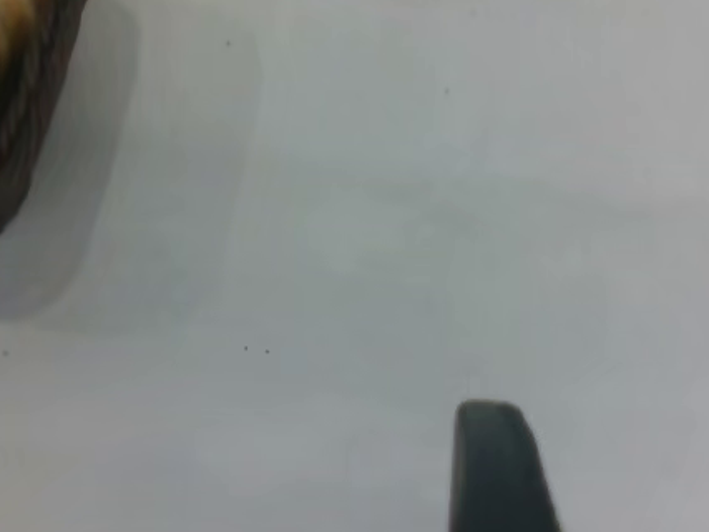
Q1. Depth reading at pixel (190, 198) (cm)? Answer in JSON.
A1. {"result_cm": 49.0}

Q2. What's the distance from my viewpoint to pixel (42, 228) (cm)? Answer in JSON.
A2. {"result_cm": 47.7}

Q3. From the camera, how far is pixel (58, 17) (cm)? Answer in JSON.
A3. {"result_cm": 41.5}

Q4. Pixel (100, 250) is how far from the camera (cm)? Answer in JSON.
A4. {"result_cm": 47.3}

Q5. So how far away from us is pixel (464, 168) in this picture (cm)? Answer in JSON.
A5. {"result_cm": 51.1}

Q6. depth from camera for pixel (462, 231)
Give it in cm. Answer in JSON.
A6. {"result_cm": 49.4}

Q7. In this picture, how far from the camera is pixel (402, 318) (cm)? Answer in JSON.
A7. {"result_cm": 46.9}

